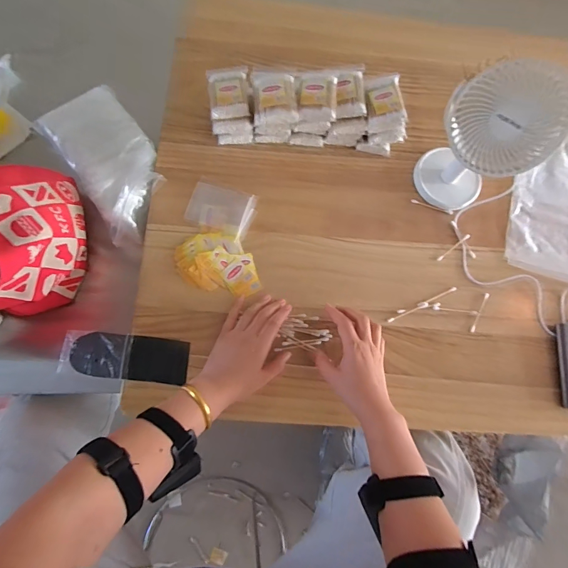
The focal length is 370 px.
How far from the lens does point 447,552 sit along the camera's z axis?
13.71 inches

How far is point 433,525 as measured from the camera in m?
0.363

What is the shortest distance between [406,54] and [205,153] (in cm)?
49.9

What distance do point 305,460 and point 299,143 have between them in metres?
0.808

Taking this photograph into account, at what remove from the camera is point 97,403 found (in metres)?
0.696

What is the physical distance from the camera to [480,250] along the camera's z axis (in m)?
0.632

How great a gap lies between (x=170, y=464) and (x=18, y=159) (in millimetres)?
625

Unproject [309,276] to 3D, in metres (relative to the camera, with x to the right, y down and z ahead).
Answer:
(0.042, -0.012, 0.601)

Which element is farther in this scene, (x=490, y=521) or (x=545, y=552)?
(x=545, y=552)

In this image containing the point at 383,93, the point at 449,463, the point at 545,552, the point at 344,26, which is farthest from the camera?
the point at 545,552

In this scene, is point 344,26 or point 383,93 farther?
point 344,26

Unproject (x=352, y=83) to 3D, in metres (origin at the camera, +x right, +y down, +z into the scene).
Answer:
(0.108, -0.314, 0.589)

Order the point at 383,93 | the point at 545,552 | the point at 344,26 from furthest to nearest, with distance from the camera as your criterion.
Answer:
the point at 545,552 → the point at 344,26 → the point at 383,93

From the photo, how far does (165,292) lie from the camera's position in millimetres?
565

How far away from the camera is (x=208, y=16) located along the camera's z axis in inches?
29.47

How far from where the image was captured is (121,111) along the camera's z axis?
1.998 feet

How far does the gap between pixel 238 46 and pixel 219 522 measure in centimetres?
111.6

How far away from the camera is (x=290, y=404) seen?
52.8 centimetres

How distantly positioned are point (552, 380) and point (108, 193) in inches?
29.95

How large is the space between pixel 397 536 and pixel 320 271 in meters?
0.366

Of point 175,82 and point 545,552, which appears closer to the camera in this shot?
point 175,82

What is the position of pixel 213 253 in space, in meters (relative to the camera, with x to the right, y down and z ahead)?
(-0.110, -0.046, 0.574)

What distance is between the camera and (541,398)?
0.574 m
